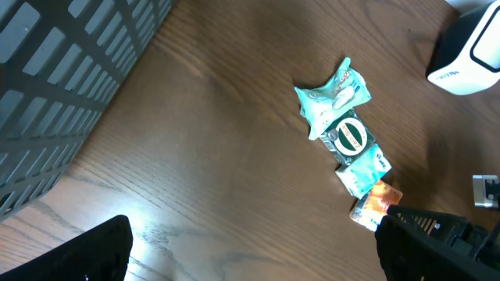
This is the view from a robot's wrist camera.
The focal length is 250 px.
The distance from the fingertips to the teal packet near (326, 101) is 0.290 metres.
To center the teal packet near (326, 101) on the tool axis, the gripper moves 0.103 metres to the right and 0.032 metres down.
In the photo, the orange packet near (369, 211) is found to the right of the gripper.
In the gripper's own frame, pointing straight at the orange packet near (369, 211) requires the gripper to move down.
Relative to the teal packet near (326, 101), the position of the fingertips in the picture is lower.
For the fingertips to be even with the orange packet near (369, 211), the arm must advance 0.223 metres.
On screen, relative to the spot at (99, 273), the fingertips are higher.
